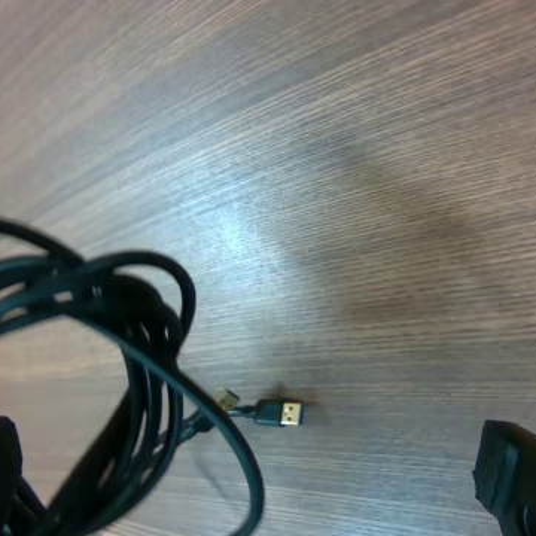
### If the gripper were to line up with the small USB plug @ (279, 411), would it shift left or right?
right

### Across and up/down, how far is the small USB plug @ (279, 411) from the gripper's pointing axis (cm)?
right by 1.3 centimetres and down by 12.7 centimetres

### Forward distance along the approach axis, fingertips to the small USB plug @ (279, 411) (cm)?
15.5 centimetres

